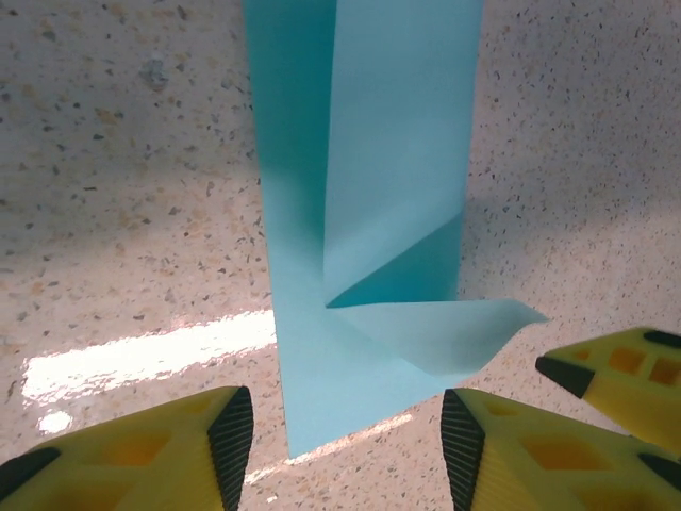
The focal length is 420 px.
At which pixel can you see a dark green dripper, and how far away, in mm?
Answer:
No dark green dripper visible
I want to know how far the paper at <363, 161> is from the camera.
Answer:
164 mm
